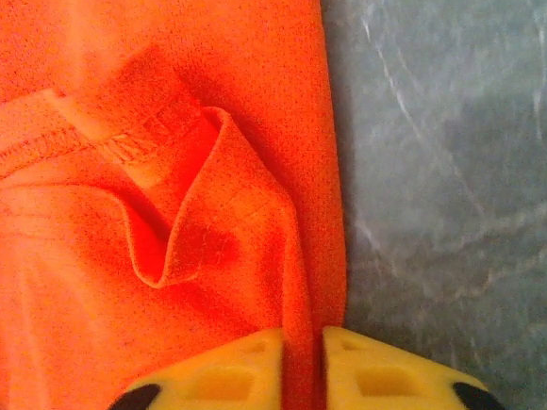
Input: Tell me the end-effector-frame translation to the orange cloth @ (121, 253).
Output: Left: 5.6 cm / up: 1.1 cm / forward: 2.5 cm.
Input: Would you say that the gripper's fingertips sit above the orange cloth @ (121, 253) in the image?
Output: No.
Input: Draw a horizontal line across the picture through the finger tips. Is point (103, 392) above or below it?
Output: Below.
